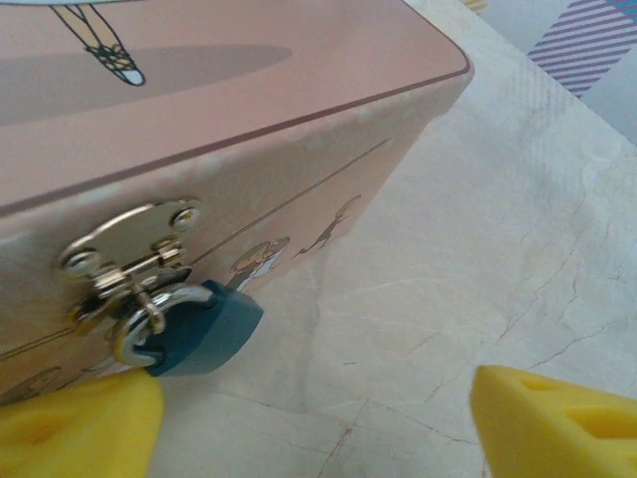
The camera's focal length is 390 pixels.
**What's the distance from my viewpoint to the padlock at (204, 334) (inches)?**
Approximately 3.5 inches.

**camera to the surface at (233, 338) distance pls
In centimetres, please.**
Approximately 10.1 centimetres.

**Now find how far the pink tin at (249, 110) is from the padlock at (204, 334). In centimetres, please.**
Approximately 5.0 centimetres.

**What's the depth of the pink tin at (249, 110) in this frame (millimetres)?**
Approximately 69 millimetres.

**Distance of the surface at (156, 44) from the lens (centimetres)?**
Approximately 7.0 centimetres.

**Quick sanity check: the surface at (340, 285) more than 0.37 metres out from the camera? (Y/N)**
N.

